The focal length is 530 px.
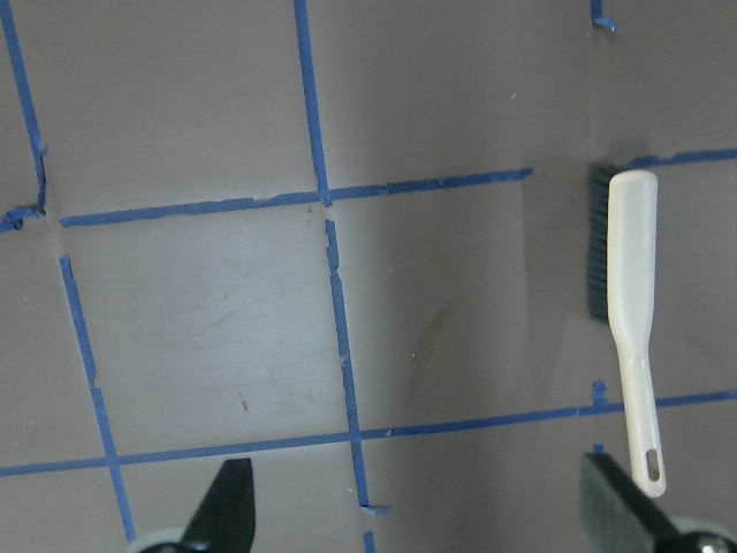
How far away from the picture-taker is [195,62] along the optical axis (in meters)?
0.45

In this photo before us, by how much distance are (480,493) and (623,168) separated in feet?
1.14

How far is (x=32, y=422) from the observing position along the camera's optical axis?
1.710 feet

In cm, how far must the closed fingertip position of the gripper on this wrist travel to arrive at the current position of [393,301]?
34.1

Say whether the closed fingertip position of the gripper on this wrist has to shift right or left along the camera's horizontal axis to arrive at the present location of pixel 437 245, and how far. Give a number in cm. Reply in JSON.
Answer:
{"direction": "right", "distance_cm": 4.6}

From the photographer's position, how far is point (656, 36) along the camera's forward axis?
0.45m

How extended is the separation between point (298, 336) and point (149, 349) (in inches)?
5.62

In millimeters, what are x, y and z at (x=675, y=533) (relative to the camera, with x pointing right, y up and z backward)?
(63, -54, -110)

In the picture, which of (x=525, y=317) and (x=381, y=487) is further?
(x=381, y=487)

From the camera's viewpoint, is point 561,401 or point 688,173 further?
point 561,401

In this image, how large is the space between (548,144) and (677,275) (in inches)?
6.94

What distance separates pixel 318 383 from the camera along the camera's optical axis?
1.697 feet

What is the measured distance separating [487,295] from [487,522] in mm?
247

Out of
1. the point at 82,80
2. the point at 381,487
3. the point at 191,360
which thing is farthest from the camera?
the point at 381,487

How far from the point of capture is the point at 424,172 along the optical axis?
47.2cm

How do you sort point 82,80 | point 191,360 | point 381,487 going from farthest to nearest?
1. point 381,487
2. point 191,360
3. point 82,80

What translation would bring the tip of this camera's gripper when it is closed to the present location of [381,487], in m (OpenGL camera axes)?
(-0.004, -0.159, -0.385)

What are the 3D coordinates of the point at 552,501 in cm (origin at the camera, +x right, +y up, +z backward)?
(18.5, -23.5, -55.2)

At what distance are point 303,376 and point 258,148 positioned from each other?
0.22m

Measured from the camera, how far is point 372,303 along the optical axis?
49.9cm

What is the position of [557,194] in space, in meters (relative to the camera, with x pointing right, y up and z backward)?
(0.165, 0.073, -0.478)

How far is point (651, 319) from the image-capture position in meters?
0.46

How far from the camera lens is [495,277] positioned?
49.5 cm

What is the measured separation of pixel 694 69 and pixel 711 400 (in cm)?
31.5

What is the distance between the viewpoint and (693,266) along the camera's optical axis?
0.49 meters

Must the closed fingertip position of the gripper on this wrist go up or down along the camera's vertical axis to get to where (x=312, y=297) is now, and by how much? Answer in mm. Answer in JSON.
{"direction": "up", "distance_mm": 38}

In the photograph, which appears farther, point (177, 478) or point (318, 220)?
point (177, 478)
